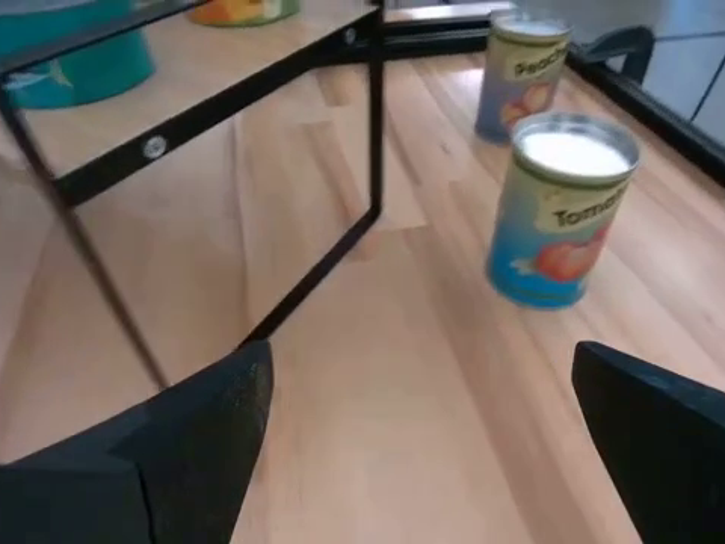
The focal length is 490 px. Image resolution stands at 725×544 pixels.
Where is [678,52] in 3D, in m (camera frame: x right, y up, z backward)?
(1.882, 1.305, -2.817)

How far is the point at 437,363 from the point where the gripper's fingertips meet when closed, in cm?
17.5

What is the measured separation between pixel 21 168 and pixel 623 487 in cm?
19.0

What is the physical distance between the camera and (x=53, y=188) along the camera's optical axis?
157 millimetres

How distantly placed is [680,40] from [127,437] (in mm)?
3792

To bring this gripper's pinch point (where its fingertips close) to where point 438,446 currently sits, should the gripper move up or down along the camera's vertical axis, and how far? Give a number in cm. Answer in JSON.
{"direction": "down", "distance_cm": 6.8}

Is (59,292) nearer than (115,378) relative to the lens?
No

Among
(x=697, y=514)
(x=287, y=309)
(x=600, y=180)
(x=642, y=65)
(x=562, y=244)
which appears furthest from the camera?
(x=642, y=65)

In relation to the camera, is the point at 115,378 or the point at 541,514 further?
the point at 115,378

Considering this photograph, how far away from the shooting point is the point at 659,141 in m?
0.450

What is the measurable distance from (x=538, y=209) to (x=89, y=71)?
21.4 cm

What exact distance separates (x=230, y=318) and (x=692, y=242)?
12.97 inches

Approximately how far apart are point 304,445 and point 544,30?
13.95 inches

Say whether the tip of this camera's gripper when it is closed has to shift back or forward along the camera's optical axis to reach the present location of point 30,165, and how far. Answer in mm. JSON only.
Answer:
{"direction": "forward", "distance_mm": 48}

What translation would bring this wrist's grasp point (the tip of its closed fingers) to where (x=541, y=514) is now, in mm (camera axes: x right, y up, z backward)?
(66, -91, -110)

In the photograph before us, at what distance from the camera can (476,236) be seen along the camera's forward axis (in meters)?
0.357

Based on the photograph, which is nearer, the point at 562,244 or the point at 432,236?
the point at 562,244

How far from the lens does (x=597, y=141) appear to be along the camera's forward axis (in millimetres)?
268

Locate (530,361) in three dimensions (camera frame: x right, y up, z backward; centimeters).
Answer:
(9.7, -5.2, -27.7)

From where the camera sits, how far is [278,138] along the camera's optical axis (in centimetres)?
45.9

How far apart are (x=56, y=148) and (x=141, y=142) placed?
2.6 cm

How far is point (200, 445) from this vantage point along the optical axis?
0.073m

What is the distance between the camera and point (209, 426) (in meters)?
0.075

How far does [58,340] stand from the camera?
296 millimetres

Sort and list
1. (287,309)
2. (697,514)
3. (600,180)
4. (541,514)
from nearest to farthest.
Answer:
1. (697,514)
2. (541,514)
3. (600,180)
4. (287,309)

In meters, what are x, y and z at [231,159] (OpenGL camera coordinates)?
(-0.113, 0.098, -0.434)

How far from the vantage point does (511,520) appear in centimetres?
21.6
